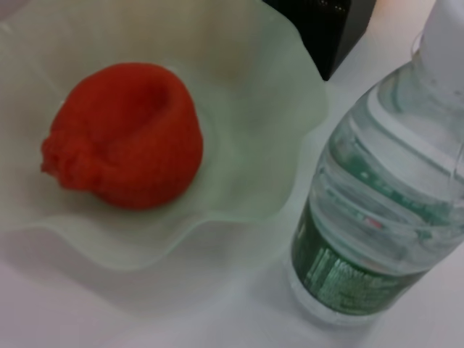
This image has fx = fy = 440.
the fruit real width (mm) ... 83
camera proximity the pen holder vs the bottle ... bottle
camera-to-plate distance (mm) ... 305
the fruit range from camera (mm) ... 241
